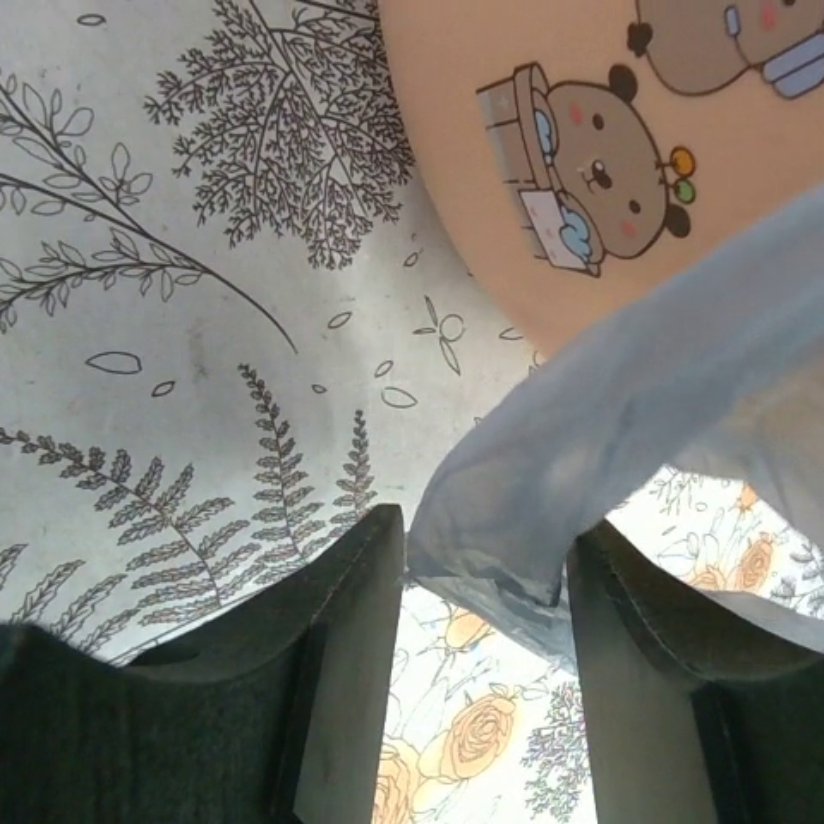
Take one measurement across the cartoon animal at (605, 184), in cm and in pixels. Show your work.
True size ≈ 3.0 cm
Opposite edges: (565, 83), (634, 257)
Size in pixels = √((634 − 565)² + (257 − 83)²) = 187 px
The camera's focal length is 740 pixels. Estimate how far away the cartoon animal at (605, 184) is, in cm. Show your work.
Distance from the camera = focal length × true size / size in pixels = 740 × 3.0 / 187 = 11.9 cm
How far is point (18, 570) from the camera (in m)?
0.122
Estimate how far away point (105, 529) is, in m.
0.130
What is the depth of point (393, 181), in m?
0.153
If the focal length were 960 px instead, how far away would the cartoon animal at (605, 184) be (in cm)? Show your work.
Distance from the camera = focal length × true size / size in pixels = 960 × 3.0 / 187 = 15.4 cm
